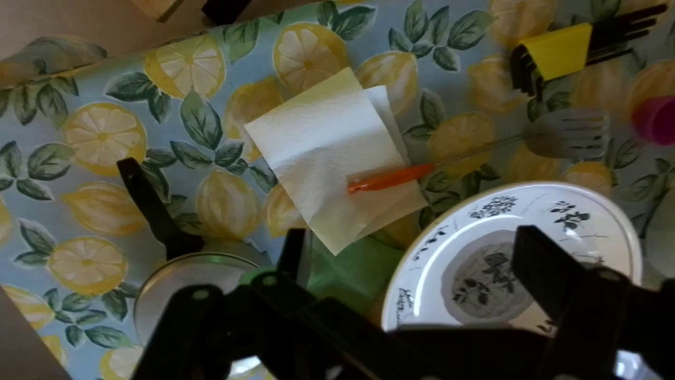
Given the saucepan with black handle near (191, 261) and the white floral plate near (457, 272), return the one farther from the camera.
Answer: the white floral plate
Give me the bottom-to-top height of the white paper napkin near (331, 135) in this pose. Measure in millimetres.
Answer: 28 mm
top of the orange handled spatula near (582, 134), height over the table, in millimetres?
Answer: 30 mm
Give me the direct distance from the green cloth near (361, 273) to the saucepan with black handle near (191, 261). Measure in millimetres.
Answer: 203 mm
